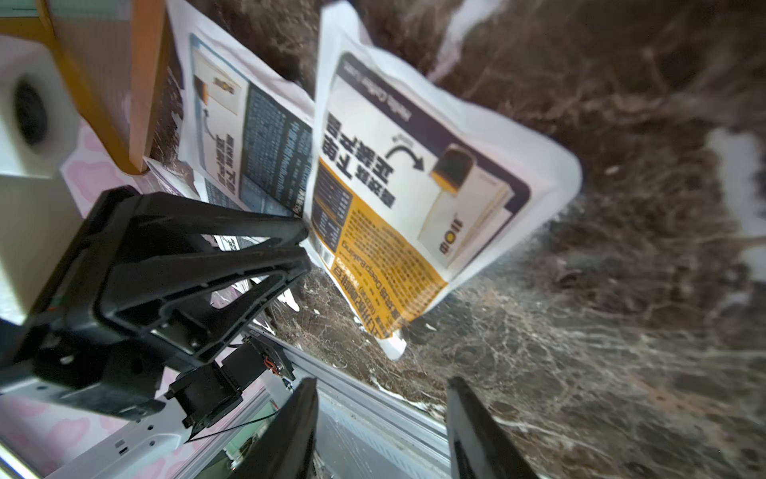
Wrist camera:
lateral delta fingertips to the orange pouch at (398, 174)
6 mm to the right, approximately.

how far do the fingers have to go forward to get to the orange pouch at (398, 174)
33 mm in the pointing direction.

